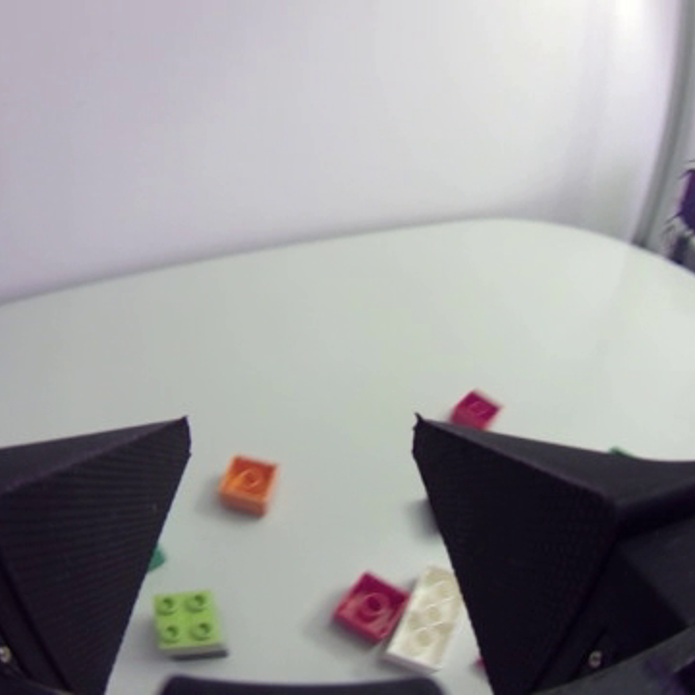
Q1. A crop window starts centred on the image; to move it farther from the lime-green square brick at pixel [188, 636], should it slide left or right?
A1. right

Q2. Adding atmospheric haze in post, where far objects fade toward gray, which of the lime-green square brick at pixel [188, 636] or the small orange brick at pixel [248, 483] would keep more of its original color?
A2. the lime-green square brick

